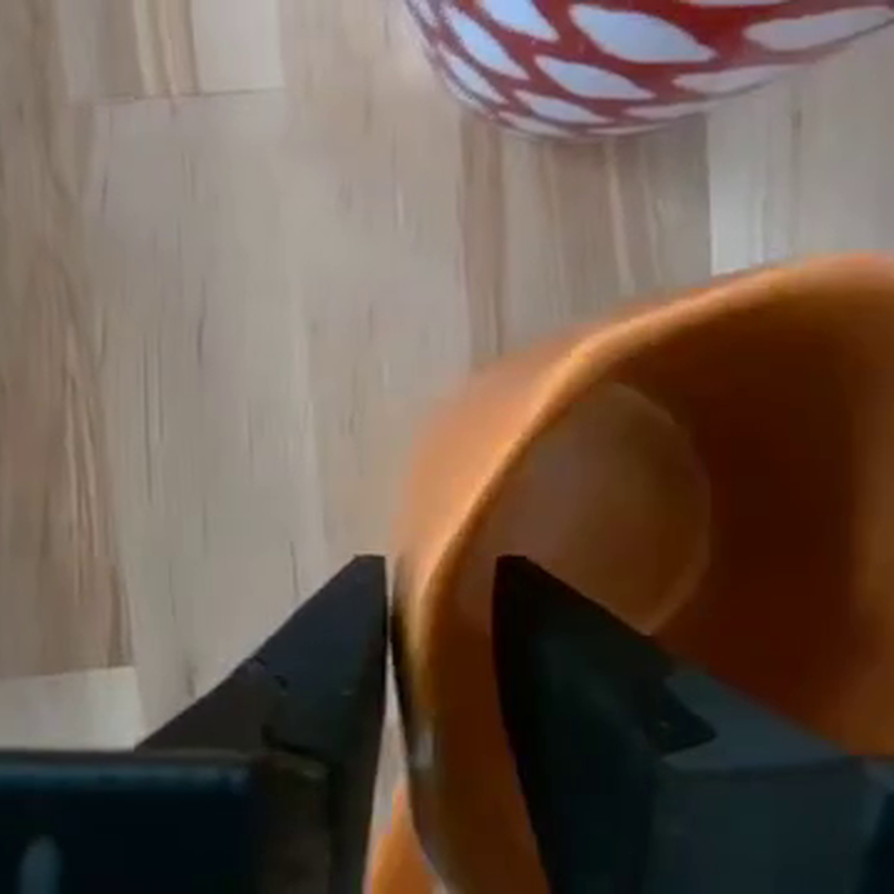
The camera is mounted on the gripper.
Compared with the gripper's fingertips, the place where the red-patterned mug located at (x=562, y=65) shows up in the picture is higher.
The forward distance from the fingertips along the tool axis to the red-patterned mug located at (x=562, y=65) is 17 millimetres.
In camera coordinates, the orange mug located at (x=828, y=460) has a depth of 129 millimetres.
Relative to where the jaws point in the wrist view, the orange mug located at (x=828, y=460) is 10 millimetres up.
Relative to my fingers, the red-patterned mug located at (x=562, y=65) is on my right.
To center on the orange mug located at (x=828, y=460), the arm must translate right.
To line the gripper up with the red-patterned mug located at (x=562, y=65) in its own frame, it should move 13 millimetres right and 67 millimetres up.
